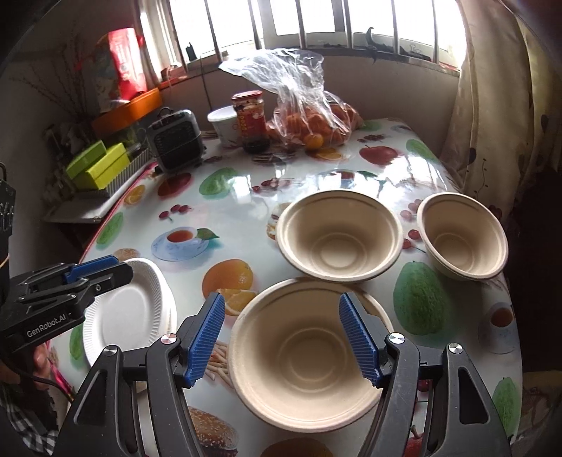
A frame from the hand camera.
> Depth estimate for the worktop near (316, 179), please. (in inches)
14.0in.
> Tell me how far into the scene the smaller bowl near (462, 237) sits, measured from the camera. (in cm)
21.8cm.
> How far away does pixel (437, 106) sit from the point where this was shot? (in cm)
45.0cm.
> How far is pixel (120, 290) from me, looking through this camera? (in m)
0.238m.
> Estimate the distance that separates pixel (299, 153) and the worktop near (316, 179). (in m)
0.108m.
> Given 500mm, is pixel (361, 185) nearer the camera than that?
Yep.
